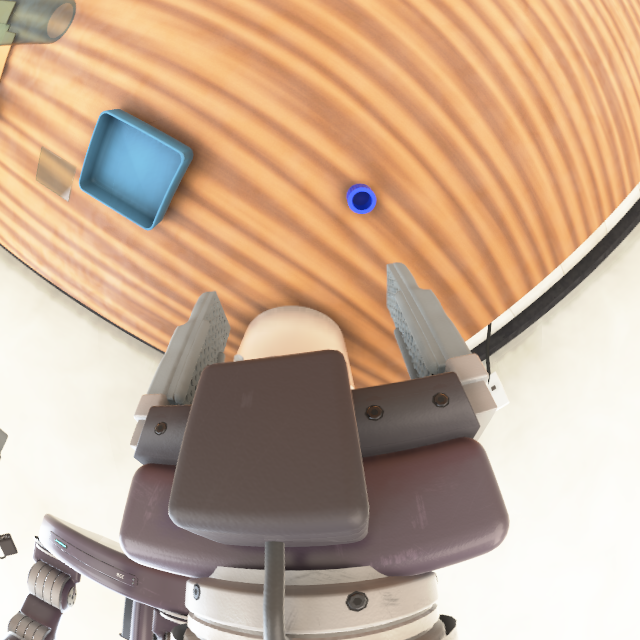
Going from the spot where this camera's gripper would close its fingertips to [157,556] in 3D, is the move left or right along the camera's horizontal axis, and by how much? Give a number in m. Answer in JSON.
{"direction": "left", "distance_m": 0.027}

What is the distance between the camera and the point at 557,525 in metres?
0.687

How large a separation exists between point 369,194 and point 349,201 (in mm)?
27

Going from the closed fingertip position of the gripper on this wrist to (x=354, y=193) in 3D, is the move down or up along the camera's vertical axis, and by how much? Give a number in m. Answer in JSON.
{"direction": "up", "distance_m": 0.110}

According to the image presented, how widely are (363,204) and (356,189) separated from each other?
28 mm

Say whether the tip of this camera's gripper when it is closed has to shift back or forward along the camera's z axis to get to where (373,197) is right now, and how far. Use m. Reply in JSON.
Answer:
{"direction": "forward", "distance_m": 0.098}

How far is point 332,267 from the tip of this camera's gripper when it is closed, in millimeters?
181

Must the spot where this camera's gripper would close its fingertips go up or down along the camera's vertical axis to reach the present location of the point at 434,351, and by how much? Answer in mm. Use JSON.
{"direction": "down", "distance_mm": 24}

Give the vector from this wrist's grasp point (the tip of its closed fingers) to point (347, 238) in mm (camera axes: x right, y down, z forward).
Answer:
(40, -78, 148)

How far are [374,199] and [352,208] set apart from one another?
2.4 cm

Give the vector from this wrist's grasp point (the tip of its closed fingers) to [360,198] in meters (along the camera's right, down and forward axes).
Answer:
(0.051, -0.113, 0.115)

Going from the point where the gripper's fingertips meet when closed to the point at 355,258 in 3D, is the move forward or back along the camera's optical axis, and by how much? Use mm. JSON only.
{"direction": "forward", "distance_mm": 164}

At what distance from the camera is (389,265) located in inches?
5.69

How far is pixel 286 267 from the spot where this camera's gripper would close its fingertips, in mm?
182

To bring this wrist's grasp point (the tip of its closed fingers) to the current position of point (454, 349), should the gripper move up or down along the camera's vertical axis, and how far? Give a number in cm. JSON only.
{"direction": "down", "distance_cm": 2.3}

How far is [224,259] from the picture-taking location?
320 millimetres

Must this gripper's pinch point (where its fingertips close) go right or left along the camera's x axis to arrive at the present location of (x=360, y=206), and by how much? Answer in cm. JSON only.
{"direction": "right", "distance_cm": 5.1}

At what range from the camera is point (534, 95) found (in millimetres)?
173

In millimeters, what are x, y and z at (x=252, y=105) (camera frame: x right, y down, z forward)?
(-64, -202, 208)

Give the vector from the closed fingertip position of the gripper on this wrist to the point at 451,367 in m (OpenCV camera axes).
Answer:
(0.052, 0.028, -0.073)
